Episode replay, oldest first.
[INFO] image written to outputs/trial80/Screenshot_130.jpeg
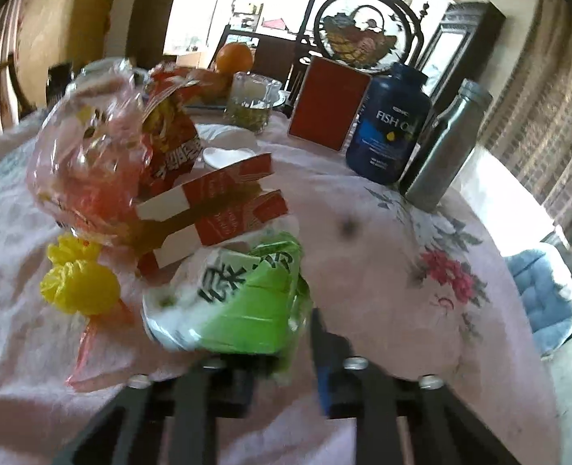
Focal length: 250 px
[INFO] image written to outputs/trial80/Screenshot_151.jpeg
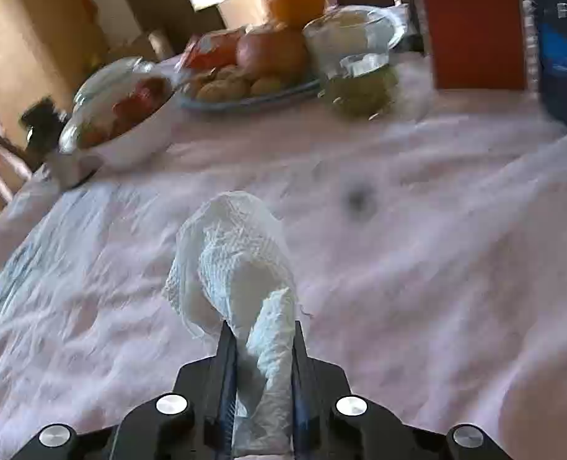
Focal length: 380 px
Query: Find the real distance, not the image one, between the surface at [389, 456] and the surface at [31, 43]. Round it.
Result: I get 2.40 m.
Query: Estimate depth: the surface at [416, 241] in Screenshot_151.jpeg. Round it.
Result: Estimated at 0.20 m.
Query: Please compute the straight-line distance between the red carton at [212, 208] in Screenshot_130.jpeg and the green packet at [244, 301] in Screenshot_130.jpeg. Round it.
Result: 0.09 m or so.
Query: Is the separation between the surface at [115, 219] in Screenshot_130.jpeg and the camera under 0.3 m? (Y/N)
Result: Y
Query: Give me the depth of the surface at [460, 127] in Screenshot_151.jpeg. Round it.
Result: Depth: 0.27 m.
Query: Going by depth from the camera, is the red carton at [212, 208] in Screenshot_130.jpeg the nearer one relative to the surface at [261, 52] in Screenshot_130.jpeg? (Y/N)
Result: Y
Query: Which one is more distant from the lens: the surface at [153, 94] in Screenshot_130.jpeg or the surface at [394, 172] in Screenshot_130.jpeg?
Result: The surface at [394, 172] in Screenshot_130.jpeg is the farther one.
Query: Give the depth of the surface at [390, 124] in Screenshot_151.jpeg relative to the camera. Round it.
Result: The camera is 0.30 m from the surface at [390, 124] in Screenshot_151.jpeg.
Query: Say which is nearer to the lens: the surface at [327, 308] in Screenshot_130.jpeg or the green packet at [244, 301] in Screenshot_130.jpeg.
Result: The green packet at [244, 301] in Screenshot_130.jpeg is nearer.
